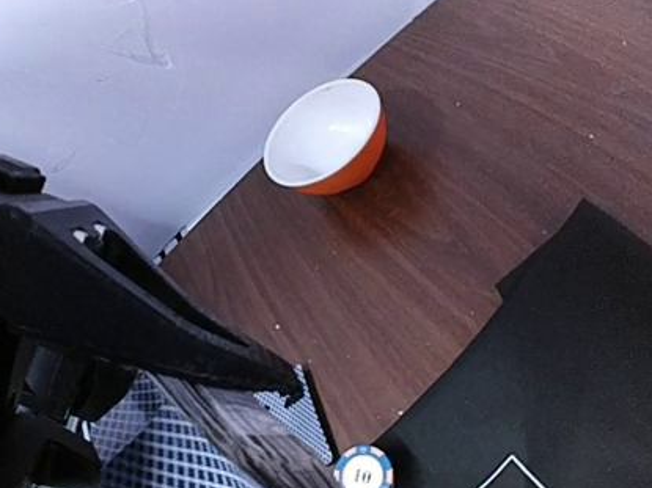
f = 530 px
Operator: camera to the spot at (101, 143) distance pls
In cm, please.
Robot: 55.8 centimetres
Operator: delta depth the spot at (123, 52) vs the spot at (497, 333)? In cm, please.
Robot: 18.4 centimetres
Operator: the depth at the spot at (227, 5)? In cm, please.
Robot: 53.1 centimetres
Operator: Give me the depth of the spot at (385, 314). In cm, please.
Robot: 39.4 centimetres
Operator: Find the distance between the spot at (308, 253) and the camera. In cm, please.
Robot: 46.8 centimetres
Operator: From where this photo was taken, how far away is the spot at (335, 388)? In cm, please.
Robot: 38.4 centimetres
